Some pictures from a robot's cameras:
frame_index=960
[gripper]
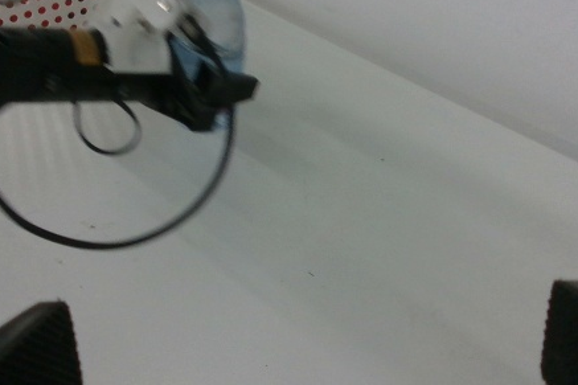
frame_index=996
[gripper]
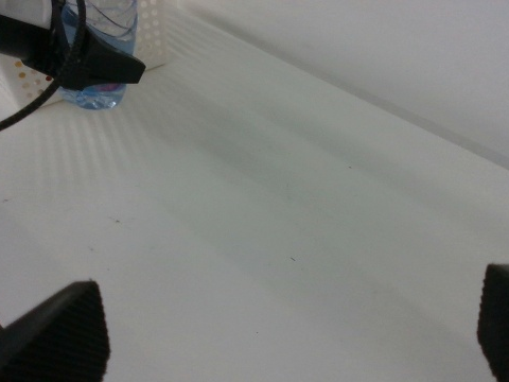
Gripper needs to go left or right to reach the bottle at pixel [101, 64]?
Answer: left
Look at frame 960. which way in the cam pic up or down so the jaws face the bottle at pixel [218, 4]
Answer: up
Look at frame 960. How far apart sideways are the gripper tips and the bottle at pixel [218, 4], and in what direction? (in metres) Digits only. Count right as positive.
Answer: -0.06
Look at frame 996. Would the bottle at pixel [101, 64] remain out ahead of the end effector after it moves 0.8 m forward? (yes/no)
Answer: no
